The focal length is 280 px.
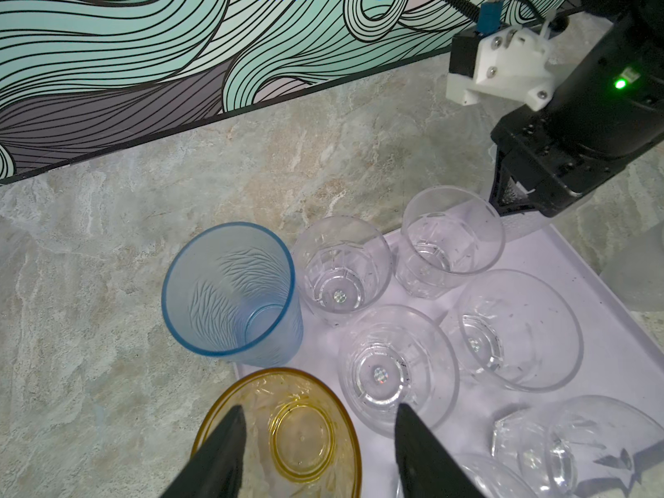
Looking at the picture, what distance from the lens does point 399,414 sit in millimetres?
89

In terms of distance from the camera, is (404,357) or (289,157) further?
(289,157)

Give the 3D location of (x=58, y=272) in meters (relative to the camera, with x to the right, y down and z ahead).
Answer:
(-0.345, 0.027, 0.335)

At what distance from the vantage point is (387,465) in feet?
0.797

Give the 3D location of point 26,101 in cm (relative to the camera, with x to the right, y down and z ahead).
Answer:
(-42.0, -19.0, 37.1)

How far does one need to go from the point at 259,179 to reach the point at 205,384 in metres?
0.252

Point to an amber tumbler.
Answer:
[302, 430]

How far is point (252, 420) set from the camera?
14.2 centimetres

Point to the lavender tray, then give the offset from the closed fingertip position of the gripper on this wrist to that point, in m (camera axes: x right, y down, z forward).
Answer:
(618,345), offset (0.288, 0.036, 0.195)

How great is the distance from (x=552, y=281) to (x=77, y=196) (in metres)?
0.621

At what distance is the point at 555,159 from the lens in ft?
0.601

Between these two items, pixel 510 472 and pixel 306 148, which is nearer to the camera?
pixel 510 472

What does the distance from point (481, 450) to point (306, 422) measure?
19.7 centimetres

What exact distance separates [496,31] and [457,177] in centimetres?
19.4

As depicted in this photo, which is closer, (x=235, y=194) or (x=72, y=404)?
(x=72, y=404)

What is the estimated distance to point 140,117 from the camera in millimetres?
442

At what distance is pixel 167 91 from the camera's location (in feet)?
1.410

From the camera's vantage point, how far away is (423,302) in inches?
12.16

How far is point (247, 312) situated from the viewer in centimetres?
28.5

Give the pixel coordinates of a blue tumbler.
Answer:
(229, 289)
